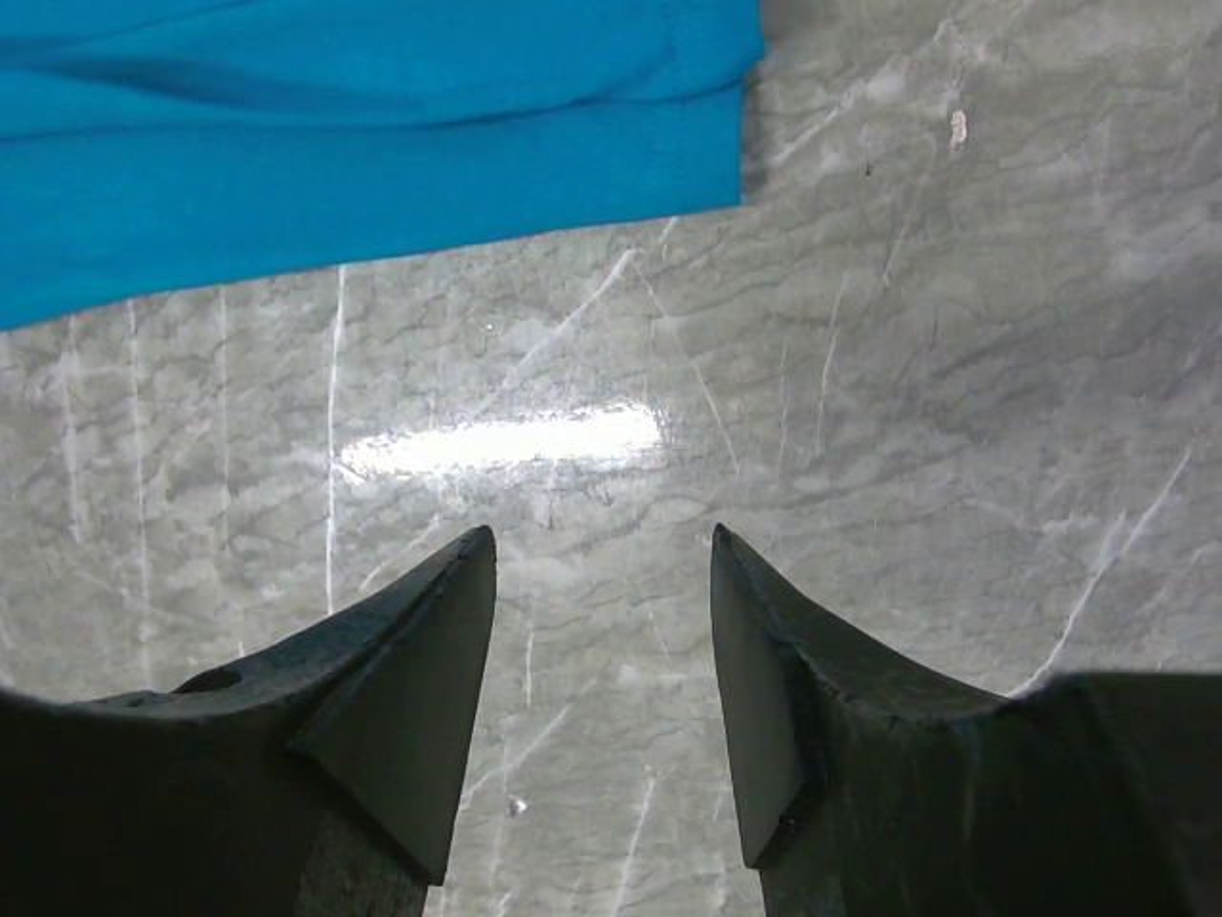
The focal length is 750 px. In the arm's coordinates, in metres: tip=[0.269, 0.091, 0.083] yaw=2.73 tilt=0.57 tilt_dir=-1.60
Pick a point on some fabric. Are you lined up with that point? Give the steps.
Fabric: at (193, 142)
Going straight down, the gripper lands at: (669, 432)
Error right in the picture ≈ -0.140 m
Error up in the picture ≈ 0.080 m
Picture right, in the arm's axes = (cos(yaw), sin(yaw)) = (cos(2.73), sin(2.73)) = (-0.916, 0.400)
Picture up, in the arm's axes = (-sin(yaw), cos(yaw)) = (-0.400, -0.916)
Move = error right * picture right + error up * picture up = -0.140 * (-0.916, 0.400) + 0.080 * (-0.400, -0.916) = (0.096, -0.129) m
Target = tip + move = (0.269, 0.091) + (0.096, -0.129) = (0.365, -0.038) m
Distance to move = sqrt(0.096^2 + (-0.129)^2) = 0.161 m
Lined up (within 0.02 m)? 0.161 >= 0.02, so no
